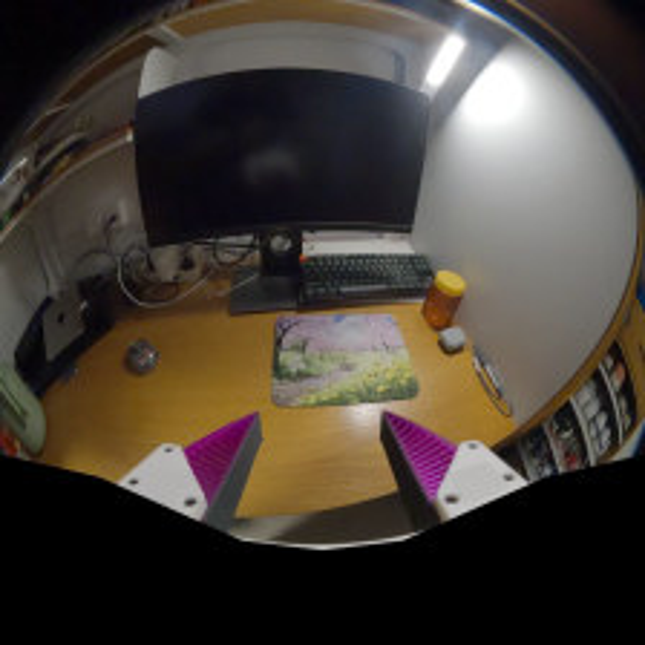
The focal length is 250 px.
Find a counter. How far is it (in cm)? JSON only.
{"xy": [203, 404], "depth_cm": 38.4}
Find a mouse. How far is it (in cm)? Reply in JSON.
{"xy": [453, 338], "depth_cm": 49.6}
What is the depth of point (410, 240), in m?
0.719
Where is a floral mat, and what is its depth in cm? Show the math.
Position in the image: (352, 358)
Edges: (274, 359), (410, 359)
Span in pixels = 410 - 274 = 136 px
True span ~ 26.7 cm
Depth = focal length * true span / span in pixels = 250 * 26.7 / 136 = 49.1 cm
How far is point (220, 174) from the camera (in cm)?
35.0
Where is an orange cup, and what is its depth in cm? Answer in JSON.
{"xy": [441, 298], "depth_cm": 51.1}
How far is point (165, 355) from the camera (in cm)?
44.3
